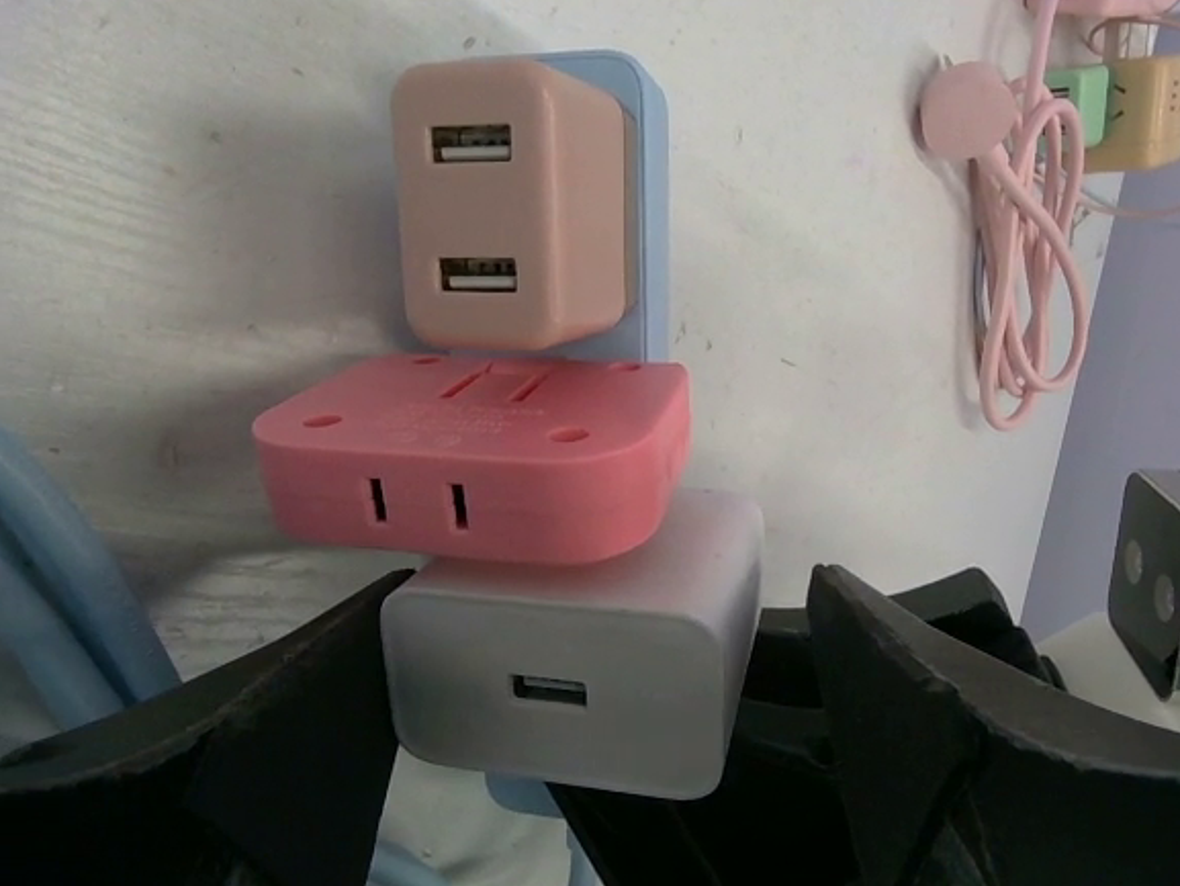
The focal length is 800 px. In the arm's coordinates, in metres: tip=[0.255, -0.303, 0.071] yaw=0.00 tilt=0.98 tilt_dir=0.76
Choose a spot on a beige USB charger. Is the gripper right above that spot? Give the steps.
Beige USB charger: at (506, 203)
Spot straight below the gripper: (617, 586)
Gap right in the picture ≈ -0.023 m
Gap up in the picture ≈ 0.066 m
Picture right, in the arm's axes = (cos(yaw), sin(yaw)) = (cos(0.00), sin(0.00)) = (1.000, 0.000)
Picture up, in the arm's axes = (-sin(yaw), cos(yaw)) = (0.000, 1.000)
Move = gap right × picture right + gap up × picture up = -0.023 × (1.000, 0.000) + 0.066 × (0.000, 1.000) = (-0.023, 0.066) m
New position = tip + move = (0.255, -0.303) + (-0.023, 0.066) = (0.232, -0.237) m
Length of the move = √((-0.023)² + 0.066²) = 0.070 m
Lined up (within 0.02 m)? 0.070 ≥ 0.02, so no
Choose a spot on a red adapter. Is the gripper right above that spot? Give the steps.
Red adapter: at (475, 459)
Spot straight below the gripper: (617, 586)
Gap right in the picture ≈ -0.036 m
Gap up in the picture ≈ 0.032 m
Picture right, in the arm's axes = (cos(yaw), sin(yaw)) = (cos(0.00), sin(0.00)) = (1.000, 0.000)
Picture up, in the arm's axes = (-sin(yaw), cos(yaw)) = (0.000, 1.000)
Move = gap right × picture right + gap up × picture up = -0.036 × (1.000, 0.000) + 0.032 × (0.000, 1.000) = (-0.036, 0.032) m
New position = tip + move = (0.255, -0.303) + (-0.036, 0.032) = (0.219, -0.271) m
Length of the move = √((-0.036)² + 0.032²) = 0.048 m
Lined up (within 0.02 m)? 0.048 ≥ 0.02, so no
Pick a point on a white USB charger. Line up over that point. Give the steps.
White USB charger: at (577, 643)
Spot straight below the gripper: (617, 586)
Gap right in the picture ≈ -0.028 m
Gap up in the picture ≈ 0.005 m (measured parallel to the ground, though from here the point appears below the landing spot)
Picture right, in the arm's axes = (cos(yaw), sin(yaw)) = (cos(0.00), sin(0.00)) = (1.000, 0.000)
Picture up, in the arm's axes = (-sin(yaw), cos(yaw)) = (0.000, 1.000)
Move = gap right × picture right + gap up × picture up = -0.028 × (1.000, 0.000) + 0.005 × (0.000, 1.000) = (-0.028, 0.005) m
New position = tip + move = (0.255, -0.303) + (-0.028, 0.005) = (0.227, -0.298) m
Length of the move = √((-0.028)² + 0.005²) = 0.028 m
Lined up before moving (within 0.02 m)? 0.028 ≥ 0.02, so no
